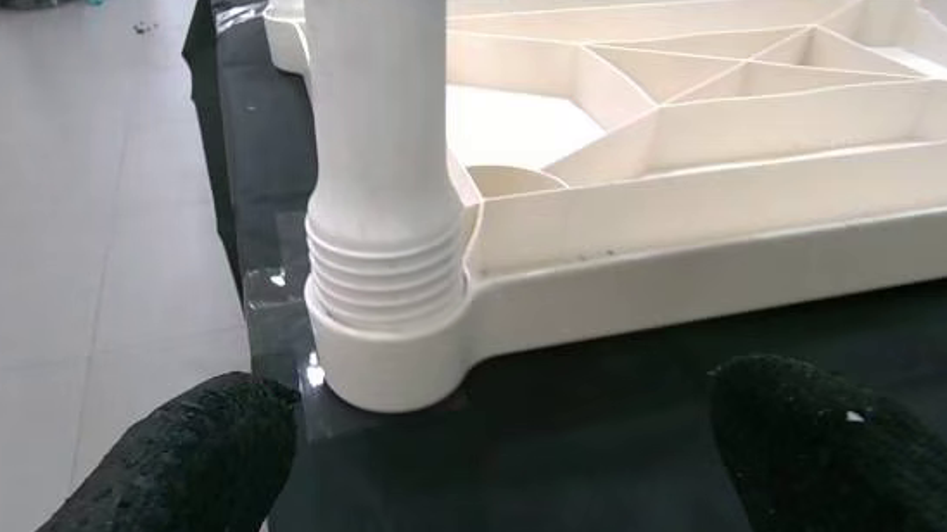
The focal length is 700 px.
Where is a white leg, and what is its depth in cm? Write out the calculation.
Position in the image: (384, 292)
Opposite edges: (319, 162), (445, 159)
Apparent span = √((445 − 319)² + (162 − 159)²) = 126 px
Physical span ≈ 3.3 cm
Distance from the camera = focal length × physical span / apparent span = 700 × 3.3 / 126 = 18.3 cm
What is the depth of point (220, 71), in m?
0.467
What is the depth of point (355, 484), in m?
0.199
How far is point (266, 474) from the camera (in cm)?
9.2
